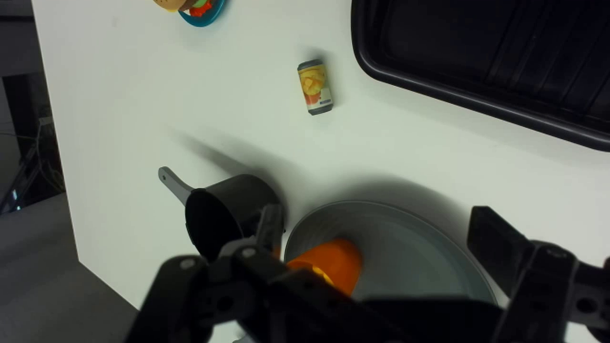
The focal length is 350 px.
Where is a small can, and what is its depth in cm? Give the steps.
Location: (312, 69)
Opposite edges: (309, 60), (321, 112)
Size in pixels = √((321 − 309)² + (112 − 60)²) = 53 px
Actual size ≈ 5.3 cm
Depth = focal length × actual size / size in pixels = 350 × 5.3 / 53 = 35.0 cm
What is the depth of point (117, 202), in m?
0.710
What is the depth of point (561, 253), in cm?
11.4
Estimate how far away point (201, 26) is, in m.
0.432
